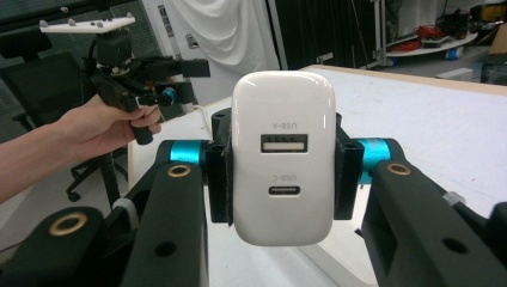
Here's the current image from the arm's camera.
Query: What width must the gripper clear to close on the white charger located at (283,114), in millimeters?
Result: 35 mm
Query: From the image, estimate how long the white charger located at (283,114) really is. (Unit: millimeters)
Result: 59 mm
